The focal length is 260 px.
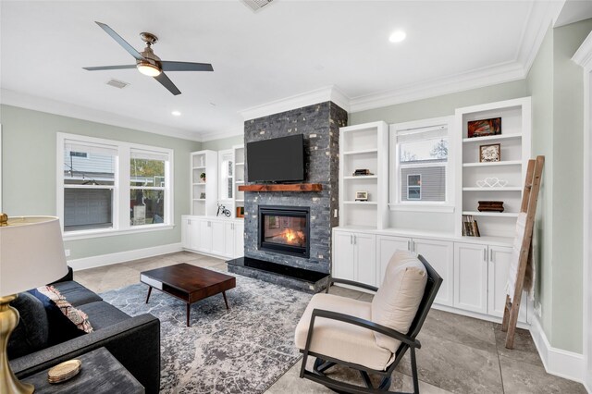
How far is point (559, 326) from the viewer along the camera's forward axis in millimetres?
2094

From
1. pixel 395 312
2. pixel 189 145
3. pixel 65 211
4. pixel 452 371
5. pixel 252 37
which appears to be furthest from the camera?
pixel 189 145

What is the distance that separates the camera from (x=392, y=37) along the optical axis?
8.56 ft

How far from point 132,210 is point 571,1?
681 cm

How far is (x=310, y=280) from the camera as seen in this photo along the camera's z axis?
3.73 meters

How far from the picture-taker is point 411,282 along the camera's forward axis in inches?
64.7

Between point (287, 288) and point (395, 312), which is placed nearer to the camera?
point (395, 312)

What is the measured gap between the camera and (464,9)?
2.24 meters

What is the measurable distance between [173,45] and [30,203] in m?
3.78

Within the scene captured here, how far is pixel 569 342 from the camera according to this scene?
206cm

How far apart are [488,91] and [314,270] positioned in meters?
3.37

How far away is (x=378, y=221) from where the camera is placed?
3.83m

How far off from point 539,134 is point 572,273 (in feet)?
4.30

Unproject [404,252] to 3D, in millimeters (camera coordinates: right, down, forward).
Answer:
(890, 458, 2164)

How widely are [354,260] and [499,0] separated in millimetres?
3118

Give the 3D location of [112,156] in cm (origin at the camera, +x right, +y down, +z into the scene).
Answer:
(-368, -81, 530)

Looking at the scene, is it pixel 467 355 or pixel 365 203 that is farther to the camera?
pixel 365 203

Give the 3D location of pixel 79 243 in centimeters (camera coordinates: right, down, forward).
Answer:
(-393, 85, 479)

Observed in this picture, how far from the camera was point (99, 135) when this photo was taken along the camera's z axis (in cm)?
505

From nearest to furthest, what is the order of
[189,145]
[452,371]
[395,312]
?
[395,312]
[452,371]
[189,145]

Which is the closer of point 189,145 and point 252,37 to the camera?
point 252,37

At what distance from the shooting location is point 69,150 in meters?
4.74

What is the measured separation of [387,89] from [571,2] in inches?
83.3
